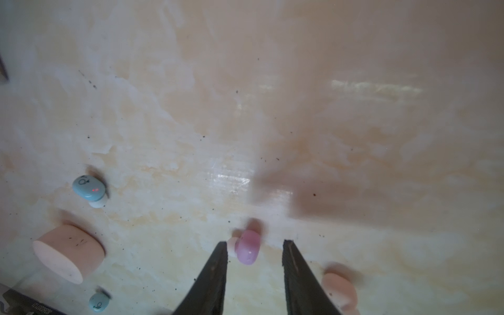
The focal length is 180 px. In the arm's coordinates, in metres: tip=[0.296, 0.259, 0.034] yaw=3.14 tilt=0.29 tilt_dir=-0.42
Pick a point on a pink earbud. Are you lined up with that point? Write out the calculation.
Pink earbud: at (339, 289)
Where the gripper would land: (263, 222)
Gap right in the picture ≈ 0.049 m
Gap up in the picture ≈ -0.030 m
Picture right, in the arm's axes = (cos(yaw), sin(yaw)) = (cos(3.14), sin(3.14)) = (-1.000, 0.002)
Picture up, in the arm's axes = (-sin(yaw), cos(yaw)) = (-0.002, -1.000)
Move = gap right · picture right + gap up · picture up = 0.049 · (-1.000, 0.002) + (-0.030) · (-0.002, -1.000) = (-0.049, 0.030) m
Goal = tip + move = (0.296, 0.259) + (-0.049, 0.030) = (0.247, 0.289) m
Length of the move = √((-0.049)² + 0.030²) = 0.057 m
Lined up (within 0.02 m)? 0.057 ≥ 0.02, so no
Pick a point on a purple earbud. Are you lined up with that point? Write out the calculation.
Purple earbud: at (247, 251)
Where the gripper would land: (263, 222)
Gap right in the picture ≈ -0.008 m
Gap up in the picture ≈ -0.012 m
Picture right, in the arm's axes = (cos(yaw), sin(yaw)) = (cos(3.14), sin(3.14)) = (-1.000, 0.002)
Picture up, in the arm's axes = (-sin(yaw), cos(yaw)) = (-0.002, -1.000)
Move = gap right · picture right + gap up · picture up = -0.008 · (-1.000, 0.002) + (-0.012) · (-0.002, -1.000) = (0.008, 0.012) m
Goal = tip + move = (0.296, 0.259) + (0.008, 0.012) = (0.304, 0.271) m
Length of the move = √(0.008² + 0.012²) = 0.014 m
Lined up (within 0.02 m)? 0.014 < 0.02, so yes
